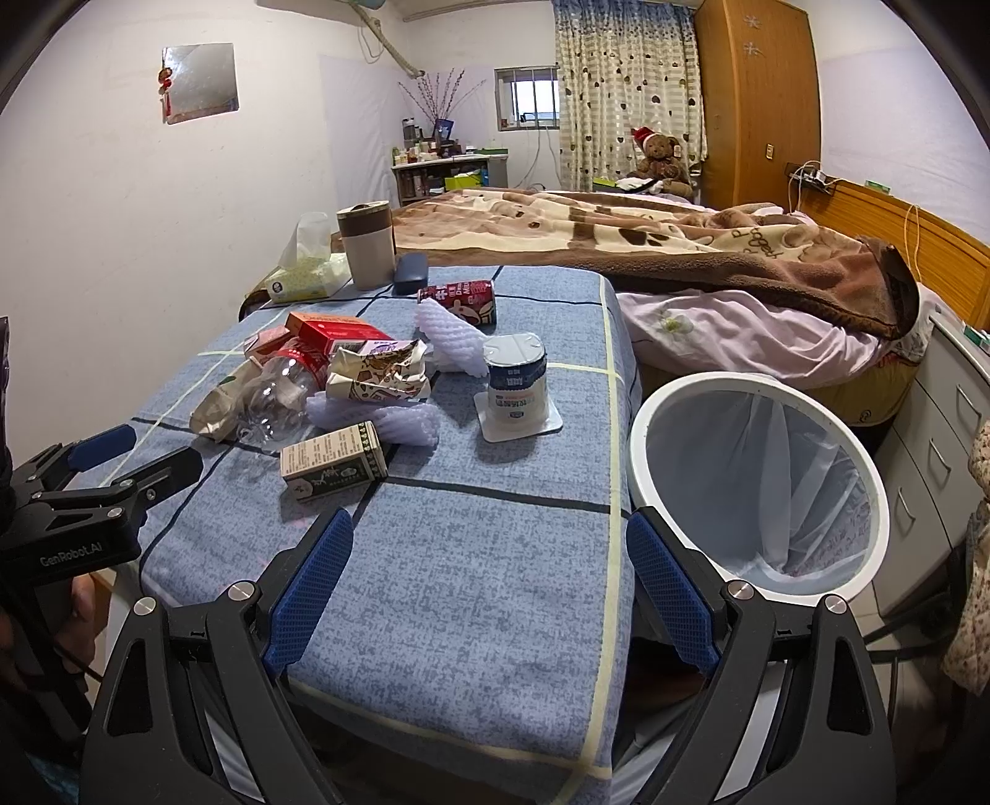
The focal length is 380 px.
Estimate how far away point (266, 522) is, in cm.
23.0
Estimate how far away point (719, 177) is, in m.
1.668
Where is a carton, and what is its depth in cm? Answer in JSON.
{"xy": [334, 460], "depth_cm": 23.6}
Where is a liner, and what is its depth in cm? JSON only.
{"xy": [758, 483], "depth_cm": 32.5}
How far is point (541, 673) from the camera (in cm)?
15.0
